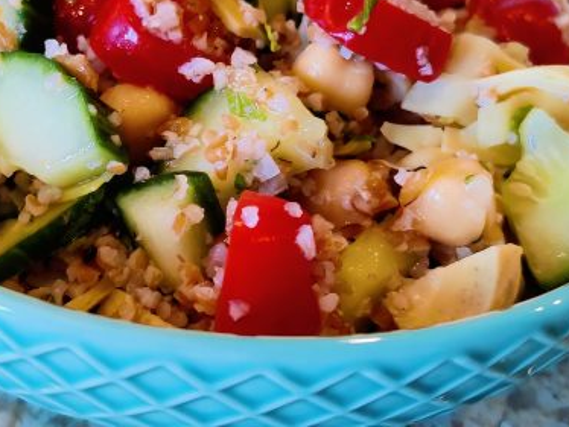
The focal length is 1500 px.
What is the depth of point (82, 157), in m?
0.207
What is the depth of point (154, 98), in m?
0.218
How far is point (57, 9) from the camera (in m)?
0.233
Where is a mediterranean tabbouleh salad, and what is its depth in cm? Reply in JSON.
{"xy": [228, 105], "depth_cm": 21.4}
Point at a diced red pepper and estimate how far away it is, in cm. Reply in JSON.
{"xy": [379, 29], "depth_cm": 21.9}
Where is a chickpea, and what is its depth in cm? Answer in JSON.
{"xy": [455, 202], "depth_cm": 20.7}
